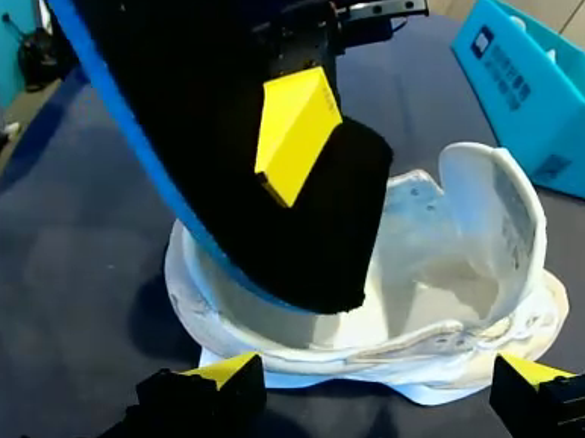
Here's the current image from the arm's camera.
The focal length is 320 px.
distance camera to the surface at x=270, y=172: 8.7 cm
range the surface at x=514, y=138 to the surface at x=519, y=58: 12.3 cm
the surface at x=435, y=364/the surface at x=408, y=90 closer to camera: the surface at x=435, y=364
